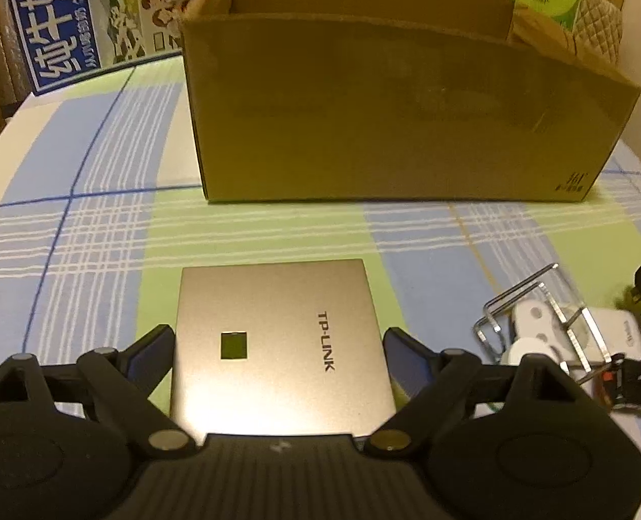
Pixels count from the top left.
Question: closer to camera: the surface at [131, 45] or the surface at [347, 387]?
Answer: It looks like the surface at [347, 387] is nearer.

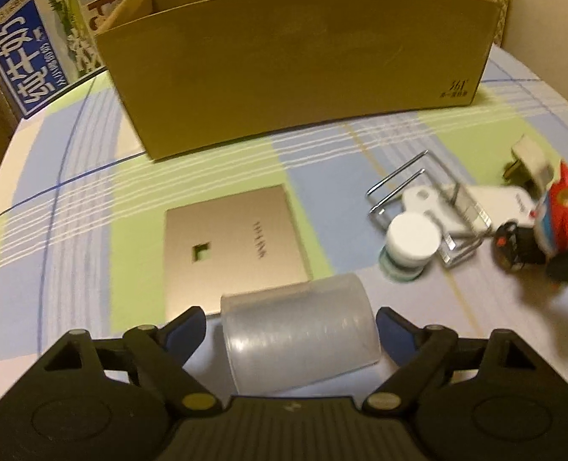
Question: closer to camera: the surface at [356, 229] or the surface at [107, 86]?
Answer: It looks like the surface at [356, 229] is nearer.

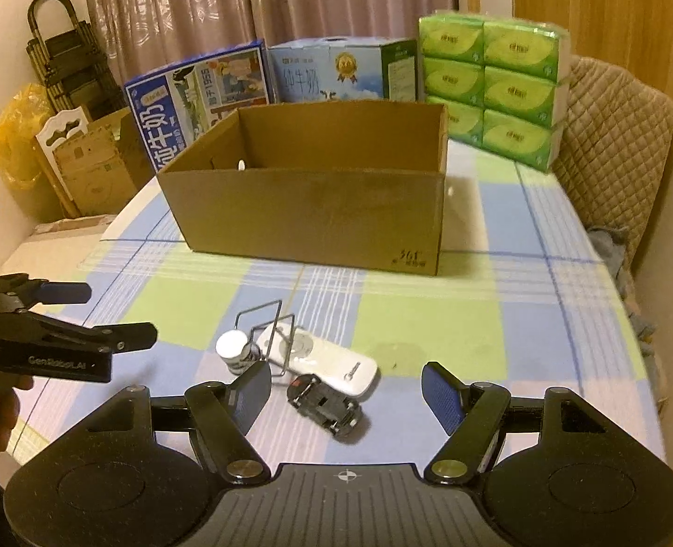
Question: closer to camera: the surface at [317, 159] or the surface at [62, 284]?
Answer: It looks like the surface at [62, 284] is nearer.

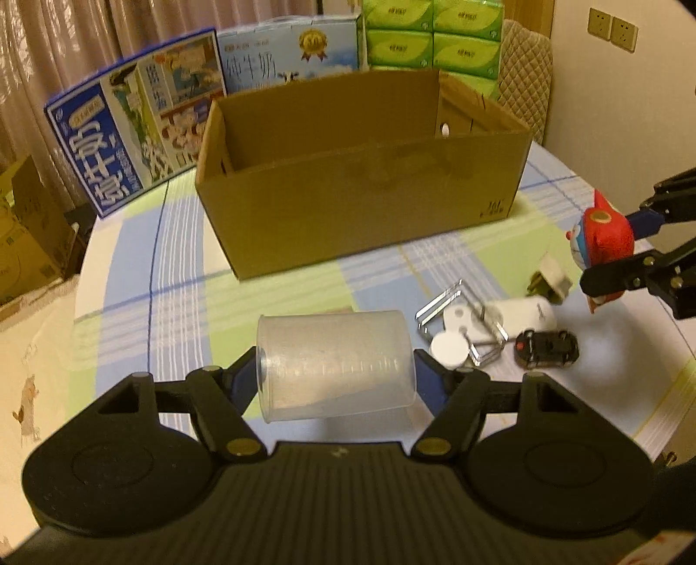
Question: closer to camera: the surface at [460, 347] or the surface at [303, 263]?
Answer: It looks like the surface at [460, 347] is nearer.

